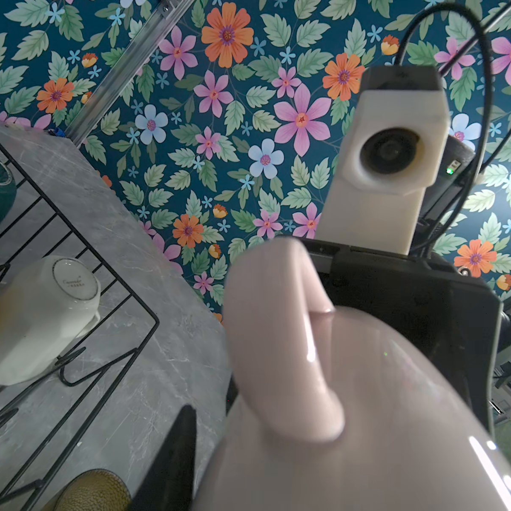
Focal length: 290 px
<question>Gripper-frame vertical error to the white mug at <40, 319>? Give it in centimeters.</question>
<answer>Go 6.9 cm down.</answer>
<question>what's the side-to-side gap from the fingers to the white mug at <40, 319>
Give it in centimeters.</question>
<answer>17.1 cm to the left or so.</answer>
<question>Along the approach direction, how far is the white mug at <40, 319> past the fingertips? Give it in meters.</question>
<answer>0.137 m from the fingertips.</answer>
